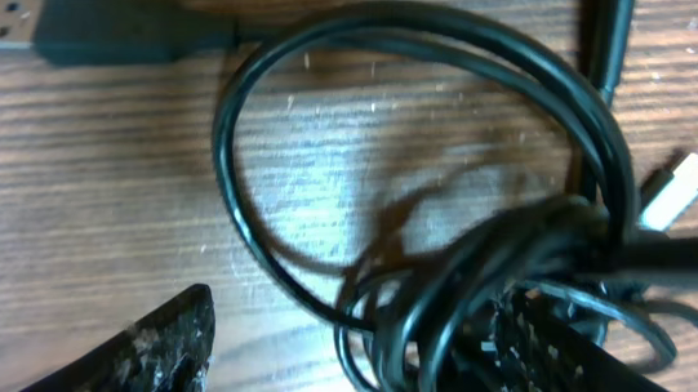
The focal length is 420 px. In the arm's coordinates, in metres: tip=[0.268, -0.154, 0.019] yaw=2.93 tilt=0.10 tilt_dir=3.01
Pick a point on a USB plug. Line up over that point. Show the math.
USB plug: at (5, 19)
Where the gripper would land: (348, 234)
Offset right in the picture ≈ -0.072 m
Offset up in the picture ≈ 0.059 m
Picture right, in the arm's axes = (cos(yaw), sin(yaw)) = (cos(2.93), sin(2.93)) = (-0.978, 0.210)
Picture up, in the arm's axes = (-sin(yaw), cos(yaw)) = (-0.210, -0.978)
Move = offset right × picture right + offset up × picture up = -0.072 × (-0.978, 0.210) + 0.059 × (-0.210, -0.978) = (0.058, -0.073) m
Target = tip + move = (0.268, -0.154) + (0.058, -0.073) = (0.326, -0.227) m
Length of the move = √(0.058² + (-0.073)²) = 0.093 m
Lined up before moving (within 0.02 m)? 0.093 ≥ 0.02, so no
